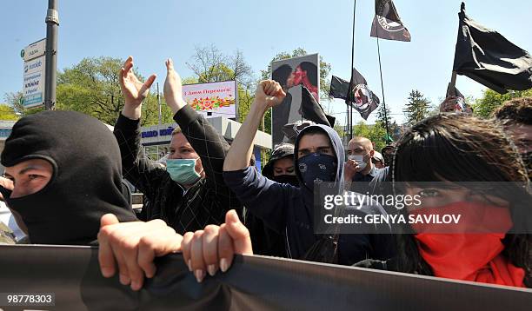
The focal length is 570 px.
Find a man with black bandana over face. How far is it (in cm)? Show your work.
Location: (291, 198)
Edges: (246, 118), (354, 262)
Apparent size = √((354 - 246)² + (262 - 118)²) = 180 px
True size ≈ 59.2 cm
Distance from the camera = focal length × true size / apparent size = 570 × 59.2 / 180 = 187.5 cm
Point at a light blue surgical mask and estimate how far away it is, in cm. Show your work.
Location: (182, 170)
Edges: (166, 163), (200, 177)
Apparent size = √((200 - 166)² + (177 - 163)²) = 37 px
True size ≈ 13.9 cm
Distance from the camera = focal length × true size / apparent size = 570 × 13.9 / 37 = 214.1 cm
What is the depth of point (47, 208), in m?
1.29
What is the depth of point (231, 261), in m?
1.10
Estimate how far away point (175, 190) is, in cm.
221.2
